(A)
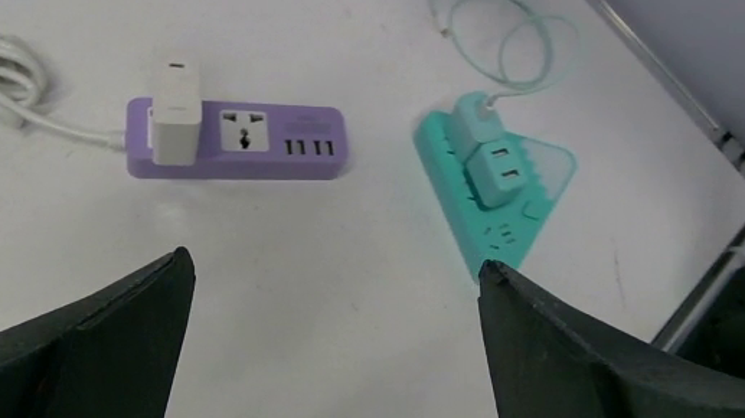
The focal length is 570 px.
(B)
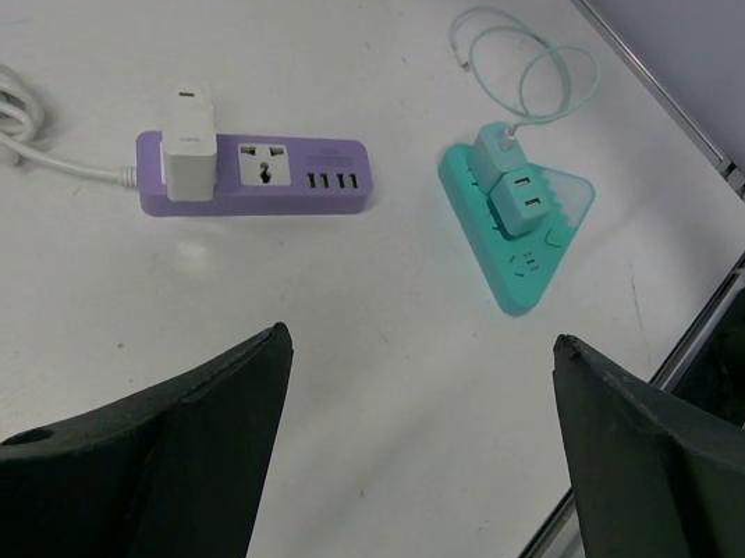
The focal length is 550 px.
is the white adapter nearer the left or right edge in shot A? left
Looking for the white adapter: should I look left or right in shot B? left
